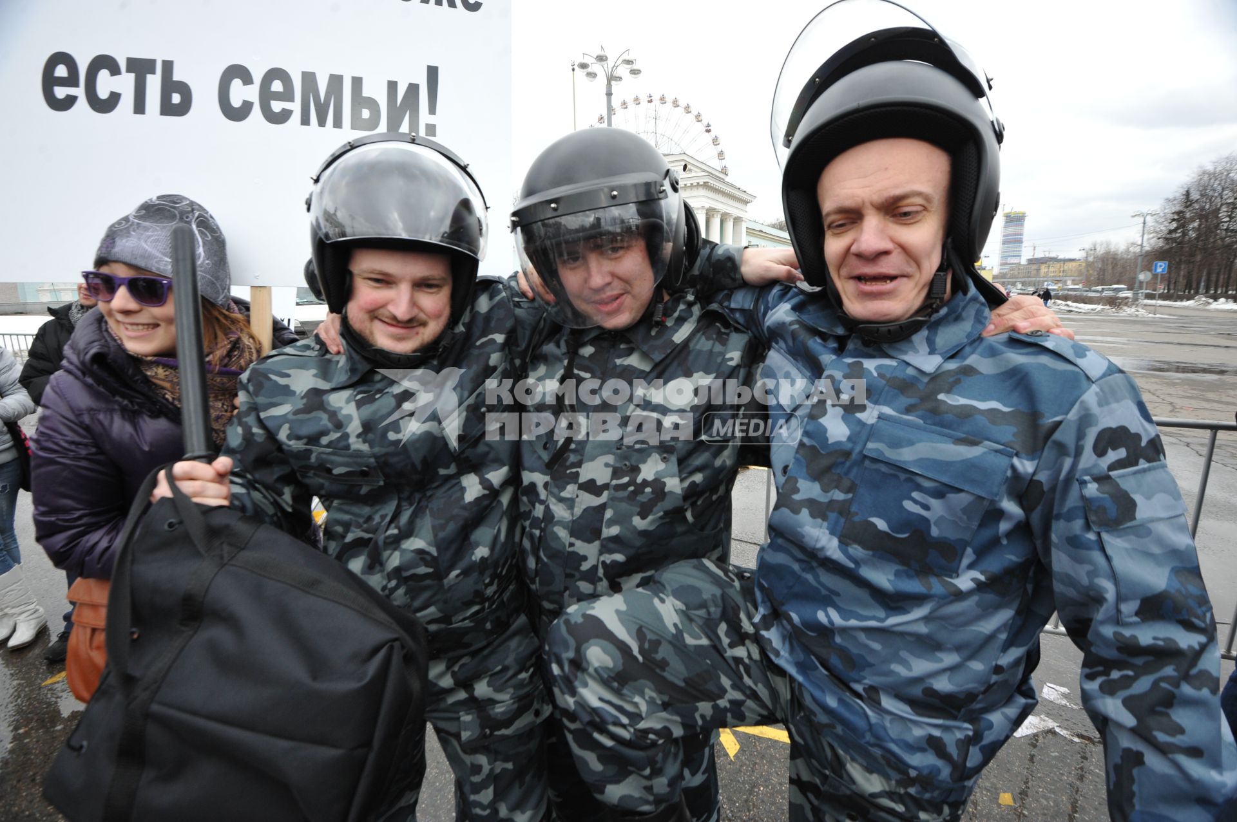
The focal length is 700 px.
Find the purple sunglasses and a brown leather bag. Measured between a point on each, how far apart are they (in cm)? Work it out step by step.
Purple sunglasses: pixel (134, 284), depth: about 130.2 cm
Brown leather bag: pixel (87, 635), depth: about 130.5 cm
Difference in the image plane: about 65.7 cm
Depth difference = 130.5 - 130.2 = 0.3 cm
Total distance = sqrt(difference in the image plane^2 + depth difference^2) = sqrt(65.7^2 + 0.3^2) = 65.7 cm
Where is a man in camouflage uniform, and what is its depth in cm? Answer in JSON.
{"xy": [411, 451], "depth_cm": 113.5}
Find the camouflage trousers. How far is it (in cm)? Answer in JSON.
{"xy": [489, 727], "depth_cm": 121.4}
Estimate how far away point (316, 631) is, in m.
0.884
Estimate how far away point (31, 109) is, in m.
1.369
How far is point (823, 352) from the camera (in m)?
1.072
